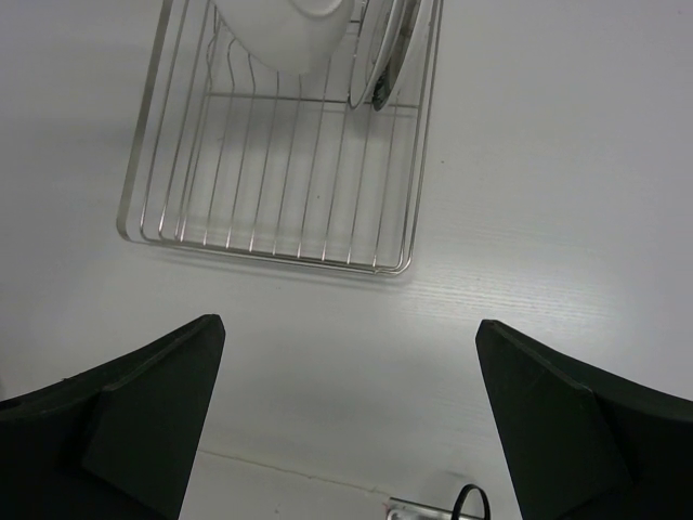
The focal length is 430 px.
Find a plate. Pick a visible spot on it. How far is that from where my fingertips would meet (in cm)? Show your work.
Where the fingertips would meet: pixel (346, 327), depth ≈ 14.9 cm
Plate: pixel (413, 35), depth ≈ 36.7 cm
Ahead = object depth - fingertip depth = 36.7 - 14.9 = 21.8 cm
Right of the fingertips ≈ 5.4 cm
Down from the fingertips ≈ -22.1 cm
Straight-line distance = √(ahead² + right² + down²) = √(21.8² + 5.4² + (-22.1)²) = 31.5 cm
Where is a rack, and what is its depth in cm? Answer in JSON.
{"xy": [256, 163], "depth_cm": 54.0}
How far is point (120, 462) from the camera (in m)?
0.084
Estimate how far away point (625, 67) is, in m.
0.487
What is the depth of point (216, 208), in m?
0.540
